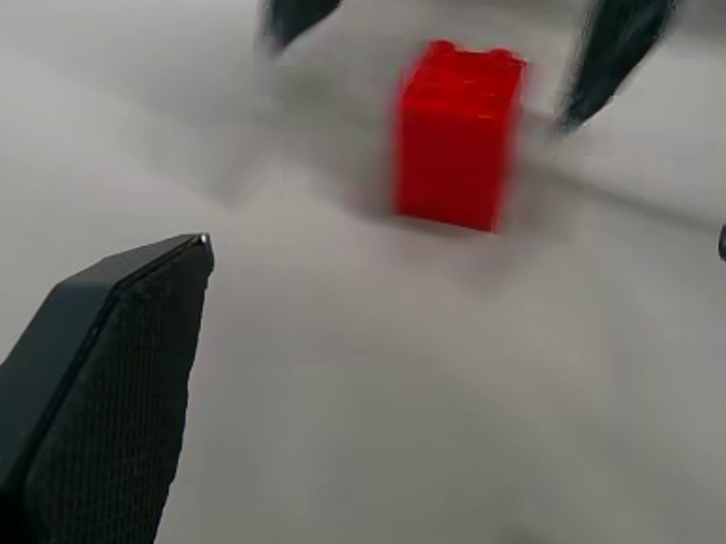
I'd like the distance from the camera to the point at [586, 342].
The z-distance from the camera to the point at [586, 342] is 6.9 inches.
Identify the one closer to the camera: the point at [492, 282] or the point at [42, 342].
Between the point at [492, 282] and the point at [42, 342], the lens is nearest to the point at [42, 342].
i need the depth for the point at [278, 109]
The depth at the point at [278, 109] is 9.7 inches.
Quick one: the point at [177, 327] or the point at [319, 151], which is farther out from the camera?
Of the point at [319, 151] and the point at [177, 327], the more distant from the viewpoint is the point at [319, 151].
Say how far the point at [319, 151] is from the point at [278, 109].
The distance separating the point at [319, 151] and the point at [278, 109] is roughly 1.0 inches.
